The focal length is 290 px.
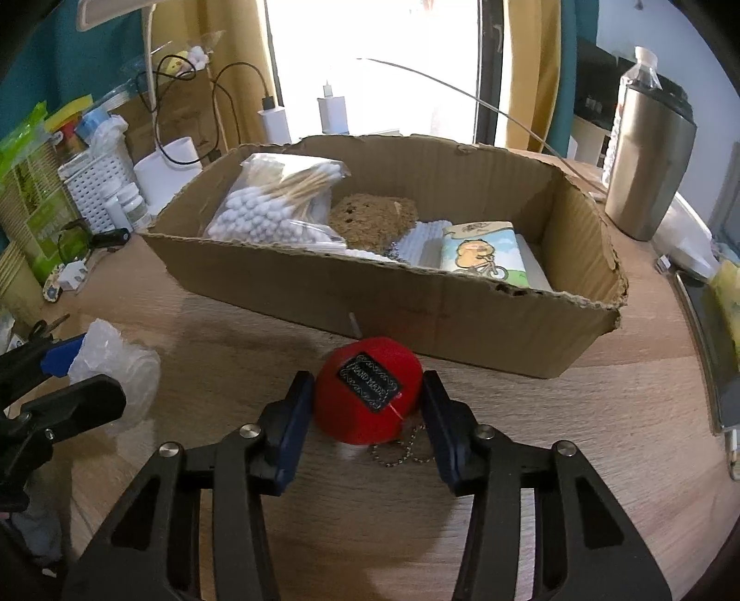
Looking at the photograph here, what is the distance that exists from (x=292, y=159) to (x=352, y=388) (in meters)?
0.141

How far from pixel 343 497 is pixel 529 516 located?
8.6cm

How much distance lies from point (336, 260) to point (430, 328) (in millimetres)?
50

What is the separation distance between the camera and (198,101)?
11.32 inches

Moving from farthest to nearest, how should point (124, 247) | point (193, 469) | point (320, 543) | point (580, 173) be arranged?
1. point (580, 173)
2. point (124, 247)
3. point (320, 543)
4. point (193, 469)

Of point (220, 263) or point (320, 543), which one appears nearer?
point (320, 543)

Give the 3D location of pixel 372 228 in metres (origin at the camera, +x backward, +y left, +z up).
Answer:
(-0.171, -0.004, 0.045)

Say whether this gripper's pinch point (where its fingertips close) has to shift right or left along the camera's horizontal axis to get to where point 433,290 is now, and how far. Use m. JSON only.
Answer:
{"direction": "right", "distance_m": 0.022}

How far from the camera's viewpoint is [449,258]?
0.483 ft

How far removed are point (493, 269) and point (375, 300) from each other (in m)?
0.063

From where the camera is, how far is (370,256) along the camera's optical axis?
0.134m

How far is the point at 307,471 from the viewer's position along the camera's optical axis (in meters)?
0.111

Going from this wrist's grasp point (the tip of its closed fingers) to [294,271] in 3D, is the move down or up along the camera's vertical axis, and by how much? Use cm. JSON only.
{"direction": "up", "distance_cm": 4.9}

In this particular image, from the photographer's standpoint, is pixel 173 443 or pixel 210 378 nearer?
pixel 173 443

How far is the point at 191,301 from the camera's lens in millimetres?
188

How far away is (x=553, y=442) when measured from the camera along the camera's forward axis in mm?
105

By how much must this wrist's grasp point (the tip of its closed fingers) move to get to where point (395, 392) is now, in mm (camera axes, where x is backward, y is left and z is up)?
(22, -11, 2)

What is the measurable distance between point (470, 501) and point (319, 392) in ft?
0.272

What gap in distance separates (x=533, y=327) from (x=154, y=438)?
201mm

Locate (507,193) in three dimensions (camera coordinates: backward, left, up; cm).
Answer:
(-17.2, -9.9, 7.6)

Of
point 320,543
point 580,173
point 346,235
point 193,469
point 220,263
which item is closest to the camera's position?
point 193,469

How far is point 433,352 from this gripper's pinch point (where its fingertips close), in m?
0.035

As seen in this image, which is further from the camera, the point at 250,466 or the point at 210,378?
the point at 210,378

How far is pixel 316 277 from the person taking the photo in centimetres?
11.1

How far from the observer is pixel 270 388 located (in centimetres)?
14.1

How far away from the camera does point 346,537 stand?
0.090m

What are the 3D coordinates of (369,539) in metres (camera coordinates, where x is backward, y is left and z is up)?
(-0.089, -0.002, -0.100)
